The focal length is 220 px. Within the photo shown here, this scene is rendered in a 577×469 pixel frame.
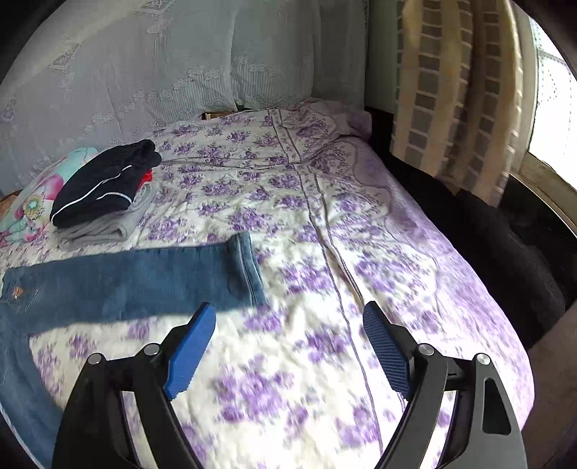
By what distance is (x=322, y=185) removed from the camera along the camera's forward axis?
46.5 centimetres

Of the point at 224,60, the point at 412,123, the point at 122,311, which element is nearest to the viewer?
the point at 122,311

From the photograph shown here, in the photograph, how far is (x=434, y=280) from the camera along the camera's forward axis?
10.74 inches

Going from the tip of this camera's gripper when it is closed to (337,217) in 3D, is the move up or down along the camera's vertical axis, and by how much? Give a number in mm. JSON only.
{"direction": "up", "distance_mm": 87}

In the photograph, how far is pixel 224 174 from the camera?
1.622 feet

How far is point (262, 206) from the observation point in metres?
0.411

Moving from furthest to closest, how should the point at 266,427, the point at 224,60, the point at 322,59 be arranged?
the point at 322,59 > the point at 224,60 > the point at 266,427

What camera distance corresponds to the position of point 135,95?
48.3cm

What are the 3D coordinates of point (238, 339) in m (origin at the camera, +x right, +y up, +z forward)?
(-0.056, -0.099, 0.219)

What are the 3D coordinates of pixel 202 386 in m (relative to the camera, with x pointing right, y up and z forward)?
(-0.086, -0.137, 0.173)

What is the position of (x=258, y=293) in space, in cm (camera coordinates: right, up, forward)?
(-3.9, -5.8, 26.5)

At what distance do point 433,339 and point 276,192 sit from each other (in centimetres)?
38.3

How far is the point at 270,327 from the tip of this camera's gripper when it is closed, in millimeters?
117

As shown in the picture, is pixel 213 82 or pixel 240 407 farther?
pixel 213 82

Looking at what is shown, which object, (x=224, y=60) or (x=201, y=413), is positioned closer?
(x=201, y=413)

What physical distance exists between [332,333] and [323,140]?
1.686 feet

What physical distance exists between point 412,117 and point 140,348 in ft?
1.929

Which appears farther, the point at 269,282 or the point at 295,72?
the point at 295,72

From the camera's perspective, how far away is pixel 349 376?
0.187m

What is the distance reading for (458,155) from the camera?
1.131 feet

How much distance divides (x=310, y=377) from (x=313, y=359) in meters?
0.020

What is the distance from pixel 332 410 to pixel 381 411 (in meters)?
0.048

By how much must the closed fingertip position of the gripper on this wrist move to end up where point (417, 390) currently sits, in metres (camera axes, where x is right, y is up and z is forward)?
(0.038, -0.008, -0.080)

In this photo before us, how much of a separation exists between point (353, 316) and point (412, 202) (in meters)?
0.298

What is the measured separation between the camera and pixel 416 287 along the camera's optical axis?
0.875 ft

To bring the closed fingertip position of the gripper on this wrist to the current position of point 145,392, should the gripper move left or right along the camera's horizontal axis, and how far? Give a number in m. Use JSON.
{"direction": "left", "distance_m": 0.046}

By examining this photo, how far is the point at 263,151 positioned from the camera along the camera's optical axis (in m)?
0.557
